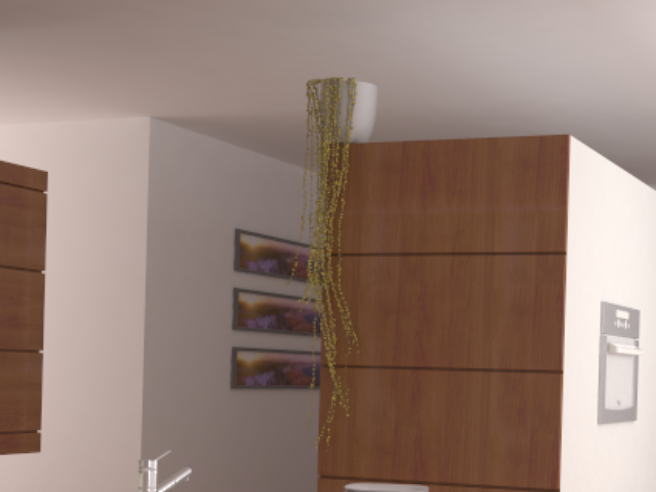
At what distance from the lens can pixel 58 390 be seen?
7.50 meters

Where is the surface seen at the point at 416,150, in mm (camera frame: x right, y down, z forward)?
(314, -331, 4866)

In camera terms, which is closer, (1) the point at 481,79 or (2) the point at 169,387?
(1) the point at 481,79

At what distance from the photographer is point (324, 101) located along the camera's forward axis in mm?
4966

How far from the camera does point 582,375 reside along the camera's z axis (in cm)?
481

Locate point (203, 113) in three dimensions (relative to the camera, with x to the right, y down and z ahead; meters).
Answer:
(-0.64, -0.68, 7.26)

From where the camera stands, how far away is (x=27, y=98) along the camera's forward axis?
23.0 feet

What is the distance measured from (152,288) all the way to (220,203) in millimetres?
882

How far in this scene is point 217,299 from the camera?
7999mm

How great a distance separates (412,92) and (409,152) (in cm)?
168

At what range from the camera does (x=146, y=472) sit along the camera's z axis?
120 inches

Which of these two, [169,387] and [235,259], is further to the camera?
[235,259]

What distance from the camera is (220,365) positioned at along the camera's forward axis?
802cm

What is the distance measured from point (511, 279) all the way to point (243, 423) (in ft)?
12.7

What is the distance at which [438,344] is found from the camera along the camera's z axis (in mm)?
4761

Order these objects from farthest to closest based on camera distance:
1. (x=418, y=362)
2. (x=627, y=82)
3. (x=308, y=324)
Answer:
(x=308, y=324) → (x=627, y=82) → (x=418, y=362)

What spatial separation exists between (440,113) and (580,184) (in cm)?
230

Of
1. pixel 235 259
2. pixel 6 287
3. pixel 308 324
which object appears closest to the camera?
pixel 6 287

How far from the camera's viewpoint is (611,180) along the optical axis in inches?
204

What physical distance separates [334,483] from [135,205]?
292cm

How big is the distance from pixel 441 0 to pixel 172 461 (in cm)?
353

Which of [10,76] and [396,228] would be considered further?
[10,76]

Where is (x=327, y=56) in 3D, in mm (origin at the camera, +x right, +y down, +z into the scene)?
(0, -787, 5857)
